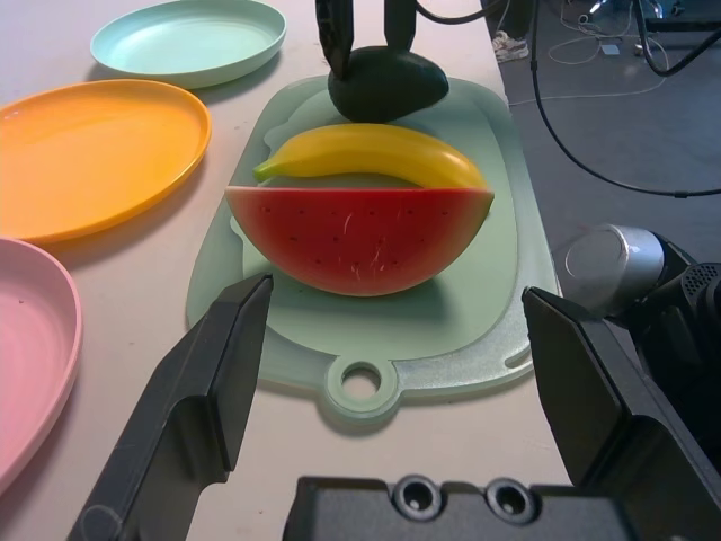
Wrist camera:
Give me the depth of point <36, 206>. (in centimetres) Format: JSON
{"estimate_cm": 30.7}
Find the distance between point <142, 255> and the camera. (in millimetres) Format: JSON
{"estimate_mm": 281}
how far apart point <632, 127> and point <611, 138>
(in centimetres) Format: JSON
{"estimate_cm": 12.6}
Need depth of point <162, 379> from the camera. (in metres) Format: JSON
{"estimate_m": 0.082}
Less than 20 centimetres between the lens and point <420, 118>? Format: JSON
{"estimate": false}
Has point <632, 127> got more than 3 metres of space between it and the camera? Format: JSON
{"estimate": false}
